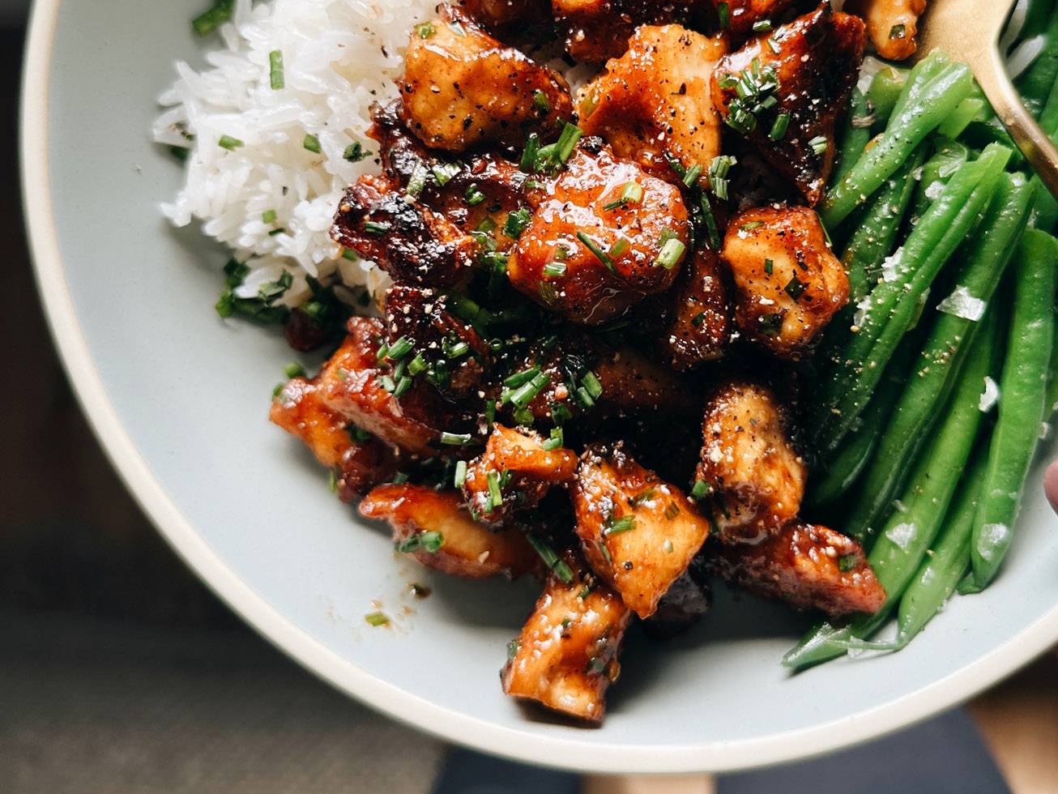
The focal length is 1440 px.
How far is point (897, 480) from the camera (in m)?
0.245
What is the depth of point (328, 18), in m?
0.260
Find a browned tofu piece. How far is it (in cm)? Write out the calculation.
Pixel: (793, 93)
Endpoints: (775, 169), (821, 4)
Size in the image = √((821 − 775)² + (169 − 4)²) = 171 px
True size ≈ 2.8 cm
Distance from the camera = focal length × true size / size in the image = 1440 × 2.8 / 171 = 23.6 cm
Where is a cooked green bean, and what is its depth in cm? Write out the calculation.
Pixel: (942, 354)
Endpoints: (855, 535), (1026, 179)
Size in the image = √((1026 − 855)² + (535 − 179)²) = 395 px
True size ≈ 6.5 cm
Distance from the camera = focal length × true size / size in the image = 1440 × 6.5 / 395 = 23.7 cm
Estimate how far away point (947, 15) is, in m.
0.248
